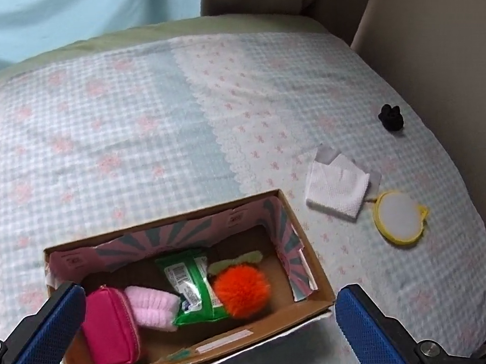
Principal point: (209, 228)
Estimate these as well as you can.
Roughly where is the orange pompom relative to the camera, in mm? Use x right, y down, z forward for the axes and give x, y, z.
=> (38, 110, 366)
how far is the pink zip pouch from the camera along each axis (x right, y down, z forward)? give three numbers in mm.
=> (-125, 155, 321)
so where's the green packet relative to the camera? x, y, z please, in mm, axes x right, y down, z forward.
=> (-39, 94, 394)
